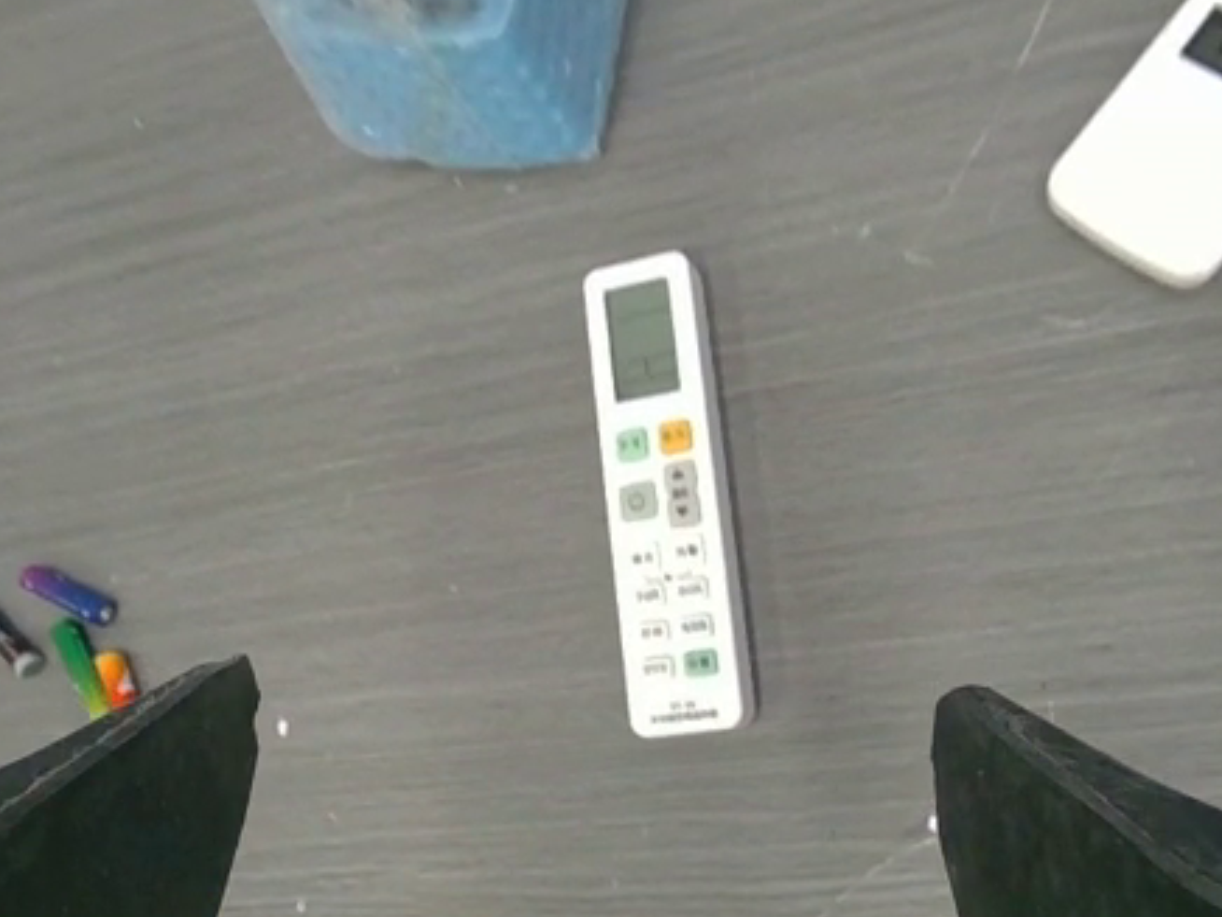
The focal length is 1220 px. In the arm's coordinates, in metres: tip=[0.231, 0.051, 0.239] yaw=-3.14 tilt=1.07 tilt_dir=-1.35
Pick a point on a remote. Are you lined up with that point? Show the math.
Remote: pixel (682, 640)
Where the gripper would land if lowered vertically: (881, 724)
Offset right in the image ≈ -0.055 m
Offset up in the image ≈ 0.025 m
Image right, in the arm's axes = (cos(yaw), sin(yaw)) = (cos(-3.14), sin(-3.14)) = (-1.000, -0.002)
Image up, in the arm's axes = (-sin(yaw), cos(yaw)) = (0.002, -1.000)
Move = offset right * image right + offset up * image up = -0.055 * (-1.000, -0.002) + 0.025 * (0.002, -1.000) = (0.055, -0.025) m
Target = tip + move = (0.231, 0.051) + (0.055, -0.025) = (0.286, 0.026) m
Distance to move = sqrt(0.055^2 + (-0.025)^2) = 0.060 m
Lined up (within 0.02 m)? 0.060 >= 0.02, so no
